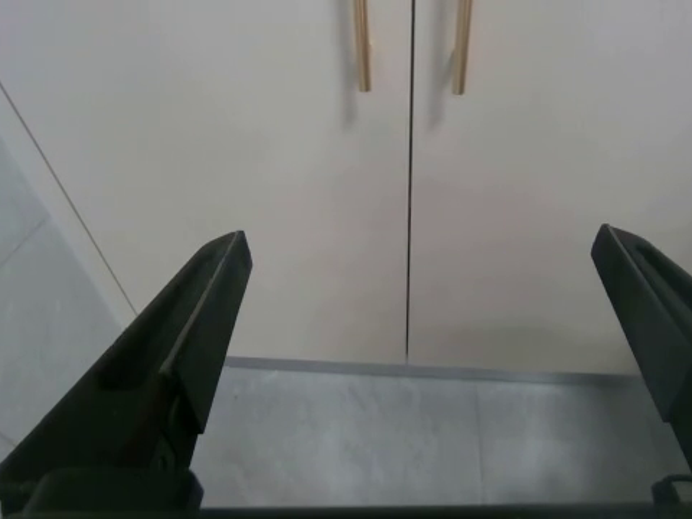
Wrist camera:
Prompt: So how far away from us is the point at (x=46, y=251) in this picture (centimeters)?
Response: 56cm

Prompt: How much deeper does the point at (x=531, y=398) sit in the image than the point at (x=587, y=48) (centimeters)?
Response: 39cm

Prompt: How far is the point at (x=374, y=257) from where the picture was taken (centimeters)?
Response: 54cm

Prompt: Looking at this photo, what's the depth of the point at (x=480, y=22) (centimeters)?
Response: 36cm

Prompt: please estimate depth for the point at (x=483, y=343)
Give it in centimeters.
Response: 63cm

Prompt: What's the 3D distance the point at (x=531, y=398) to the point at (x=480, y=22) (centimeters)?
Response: 60cm

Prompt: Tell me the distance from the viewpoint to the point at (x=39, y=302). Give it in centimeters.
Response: 56cm

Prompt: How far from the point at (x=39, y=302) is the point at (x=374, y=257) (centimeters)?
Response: 38cm

